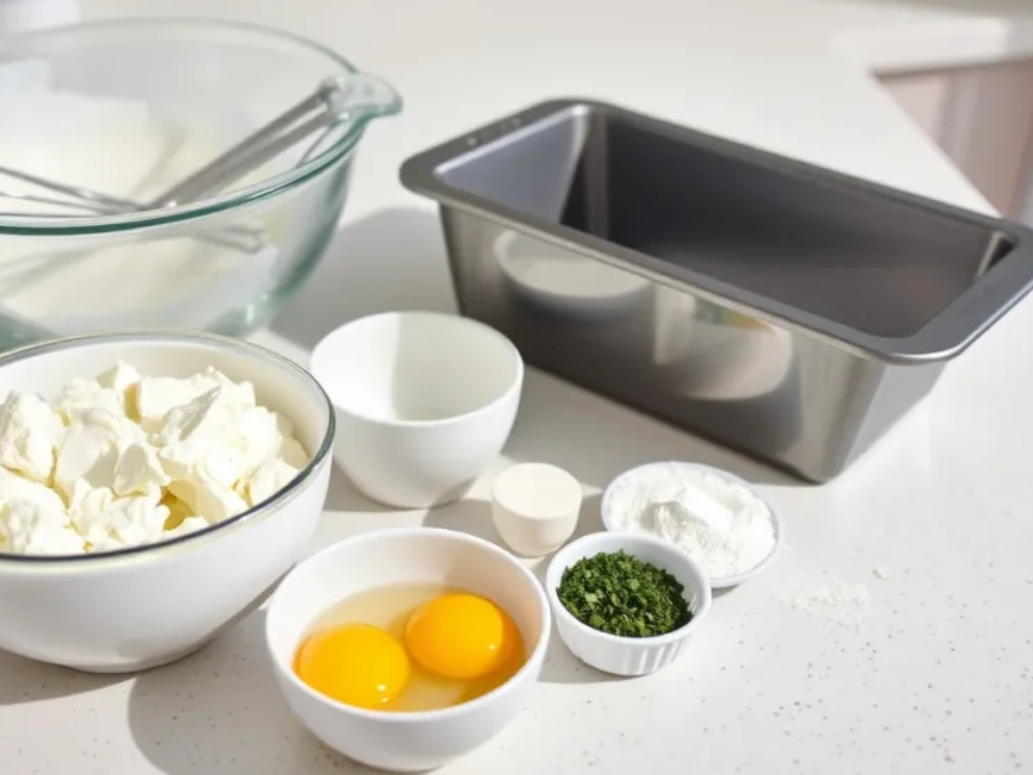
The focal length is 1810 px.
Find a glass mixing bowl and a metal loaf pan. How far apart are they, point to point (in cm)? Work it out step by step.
Glass mixing bowl: pixel (125, 154), depth: about 85.7 cm
Metal loaf pan: pixel (716, 279), depth: about 80.8 cm
Offset in the image plane: about 28.0 cm
Depth offset = 85.7 - 80.8 = 4.9 cm
Distance = sqrt(offset in the image plane^2 + depth offset^2) = sqrt(28.0^2 + 4.9^2) = 28.4 cm
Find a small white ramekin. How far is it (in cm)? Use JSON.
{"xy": [712, 474], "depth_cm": 72.2}
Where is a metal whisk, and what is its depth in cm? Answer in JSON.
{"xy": [175, 195], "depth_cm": 83.3}
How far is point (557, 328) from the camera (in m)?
0.782
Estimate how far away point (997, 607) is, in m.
0.679
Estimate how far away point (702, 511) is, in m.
0.694
